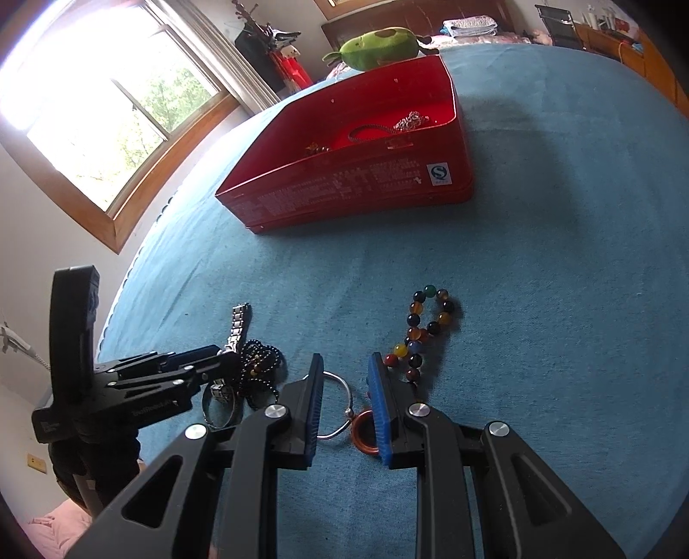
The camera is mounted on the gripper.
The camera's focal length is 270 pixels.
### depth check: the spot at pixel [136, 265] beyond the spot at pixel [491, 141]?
yes

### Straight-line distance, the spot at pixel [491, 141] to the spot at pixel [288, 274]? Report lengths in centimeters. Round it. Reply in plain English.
Straight-line distance, the spot at pixel [491, 141] to the spot at pixel [288, 274]: 24 cm.

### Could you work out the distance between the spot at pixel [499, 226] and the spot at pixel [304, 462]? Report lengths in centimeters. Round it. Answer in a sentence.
The spot at pixel [304, 462] lies at a distance from the spot at pixel [499, 226] of about 18 cm.

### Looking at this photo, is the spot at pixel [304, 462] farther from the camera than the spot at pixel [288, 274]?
no

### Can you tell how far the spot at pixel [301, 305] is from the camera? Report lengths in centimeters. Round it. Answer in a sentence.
The distance between the lens and the spot at pixel [301, 305] is 21 cm.

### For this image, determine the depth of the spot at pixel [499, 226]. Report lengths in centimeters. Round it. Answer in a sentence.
The depth at the spot at pixel [499, 226] is 16 cm.

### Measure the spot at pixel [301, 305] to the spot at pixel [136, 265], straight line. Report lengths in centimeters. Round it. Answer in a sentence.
The distance of the spot at pixel [301, 305] from the spot at pixel [136, 265] is about 65 cm.

